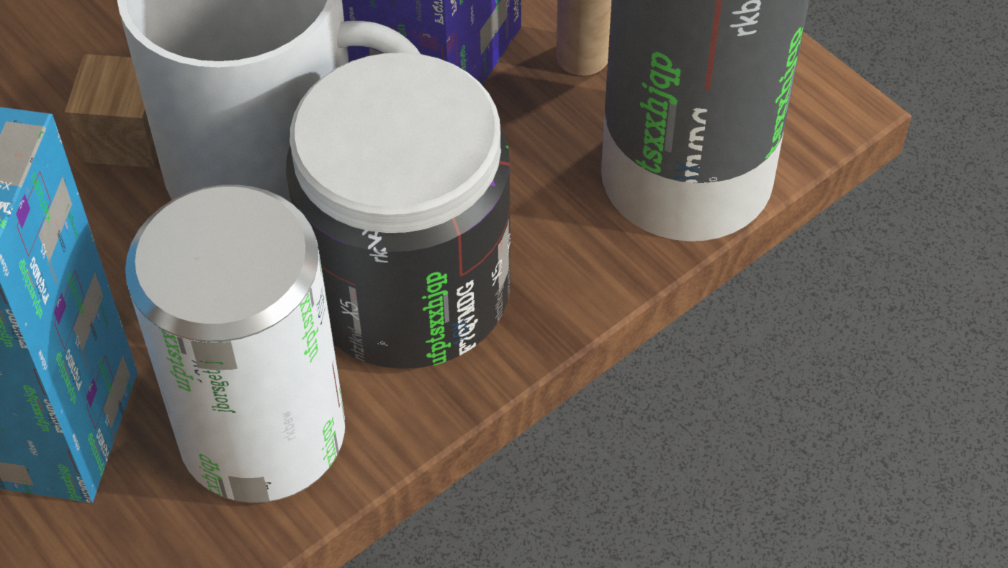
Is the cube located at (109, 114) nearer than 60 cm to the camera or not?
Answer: no
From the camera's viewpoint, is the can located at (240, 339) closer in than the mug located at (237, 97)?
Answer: yes
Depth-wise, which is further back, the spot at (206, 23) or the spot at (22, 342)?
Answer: the spot at (206, 23)
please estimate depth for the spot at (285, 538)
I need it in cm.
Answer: 67.1 cm
